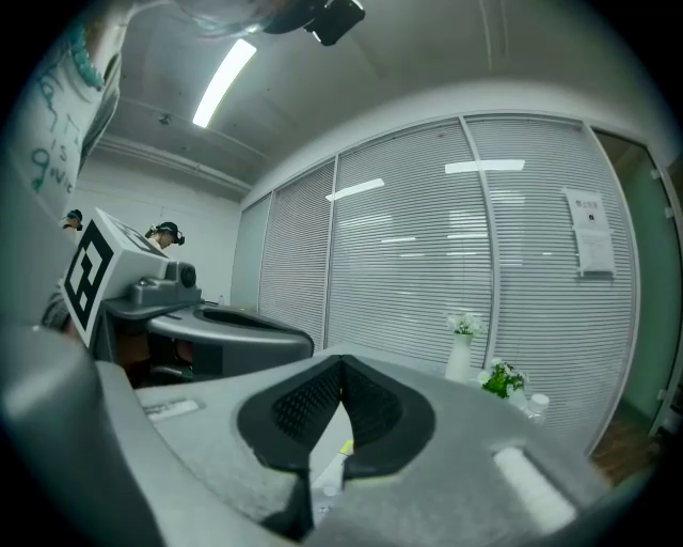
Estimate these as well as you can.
Where along the depth axis is the point at [375, 199], counting from the camera?
44.9 in.
Give me the depth of the point at [476, 194].
Roughly 29.3 in from the viewpoint.
is the point at [324, 269] further away than 100 in from cam
Return a boolean.
False
Find the distance between the point at [476, 371] and the point at [476, 194].
Approximately 39.0 in.
